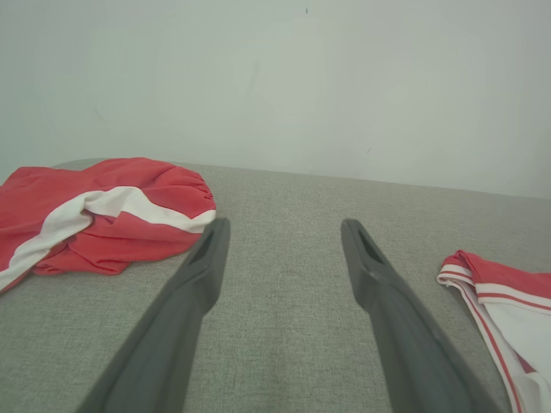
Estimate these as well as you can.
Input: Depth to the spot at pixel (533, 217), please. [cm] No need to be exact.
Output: about 41 cm
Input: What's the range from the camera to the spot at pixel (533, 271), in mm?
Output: about 287 mm
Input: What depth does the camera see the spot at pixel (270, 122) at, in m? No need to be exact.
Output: about 0.59 m
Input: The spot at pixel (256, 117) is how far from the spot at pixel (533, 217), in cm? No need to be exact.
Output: about 51 cm
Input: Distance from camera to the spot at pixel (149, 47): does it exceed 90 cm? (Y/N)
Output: N
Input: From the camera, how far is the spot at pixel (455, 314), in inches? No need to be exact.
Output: about 9 in
